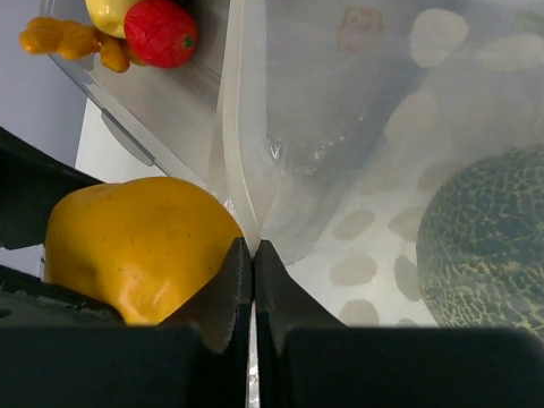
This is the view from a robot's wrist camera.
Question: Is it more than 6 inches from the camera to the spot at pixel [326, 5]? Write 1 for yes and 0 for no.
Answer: 1

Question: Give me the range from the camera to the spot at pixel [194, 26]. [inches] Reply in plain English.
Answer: Seen from the camera, the spot at pixel [194, 26] lies at a depth of 16.5 inches.

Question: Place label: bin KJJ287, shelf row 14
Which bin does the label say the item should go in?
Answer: Bin KJJ287

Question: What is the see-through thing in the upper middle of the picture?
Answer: A clear plastic bag

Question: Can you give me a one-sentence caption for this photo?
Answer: A black gripper pinches the edge of a clear plastic bag above a spotted surface with colorful produce-like items around it.

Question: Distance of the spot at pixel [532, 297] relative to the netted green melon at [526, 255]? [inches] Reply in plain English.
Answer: Going straight from the netted green melon at [526, 255] to the spot at pixel [532, 297] covers 0.9 inches.

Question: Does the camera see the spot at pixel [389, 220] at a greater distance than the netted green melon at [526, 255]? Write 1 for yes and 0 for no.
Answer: 1

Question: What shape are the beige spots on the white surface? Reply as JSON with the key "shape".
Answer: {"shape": "oval"}

